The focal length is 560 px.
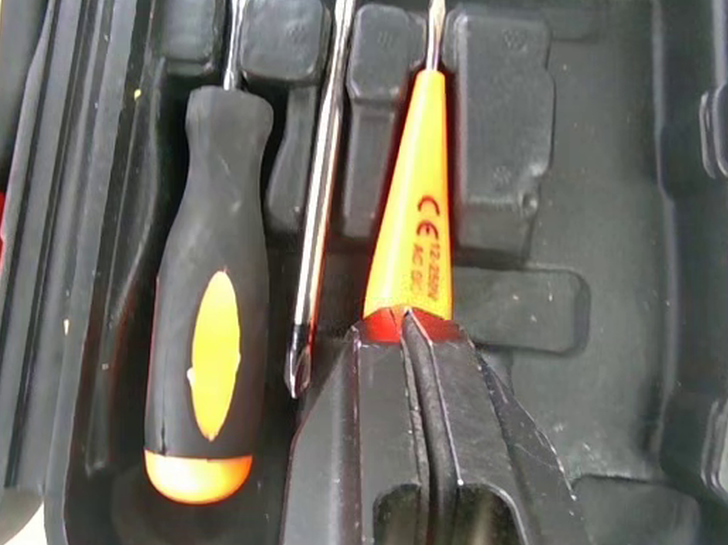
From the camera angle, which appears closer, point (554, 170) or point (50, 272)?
point (50, 272)

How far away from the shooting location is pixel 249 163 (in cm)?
11.2

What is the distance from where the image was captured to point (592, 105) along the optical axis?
129 millimetres

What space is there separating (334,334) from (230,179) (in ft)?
0.124

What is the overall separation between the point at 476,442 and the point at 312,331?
0.055 meters

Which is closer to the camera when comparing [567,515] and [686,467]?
[567,515]

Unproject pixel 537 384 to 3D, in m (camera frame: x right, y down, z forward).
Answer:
(0.038, 0.024, 0.121)

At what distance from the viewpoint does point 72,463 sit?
0.099 meters

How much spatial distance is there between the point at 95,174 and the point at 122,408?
0.147 ft

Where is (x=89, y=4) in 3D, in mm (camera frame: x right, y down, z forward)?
(-54, -53, 111)

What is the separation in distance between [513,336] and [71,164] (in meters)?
0.096

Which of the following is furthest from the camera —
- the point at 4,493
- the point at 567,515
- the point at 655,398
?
the point at 655,398

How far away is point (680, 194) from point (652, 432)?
0.052m

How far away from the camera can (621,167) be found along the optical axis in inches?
4.99

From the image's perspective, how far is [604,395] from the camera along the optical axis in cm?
12.0

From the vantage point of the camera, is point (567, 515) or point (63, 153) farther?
point (63, 153)

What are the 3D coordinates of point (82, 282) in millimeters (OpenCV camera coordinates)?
(-52, 2, 102)

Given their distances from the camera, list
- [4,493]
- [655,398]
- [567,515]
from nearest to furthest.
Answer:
[567,515] < [4,493] < [655,398]

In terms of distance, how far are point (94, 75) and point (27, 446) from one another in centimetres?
7.1

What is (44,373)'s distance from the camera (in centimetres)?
10.0

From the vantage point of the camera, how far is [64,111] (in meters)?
0.106

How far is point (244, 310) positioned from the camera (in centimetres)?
10.5

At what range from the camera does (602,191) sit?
0.413 feet
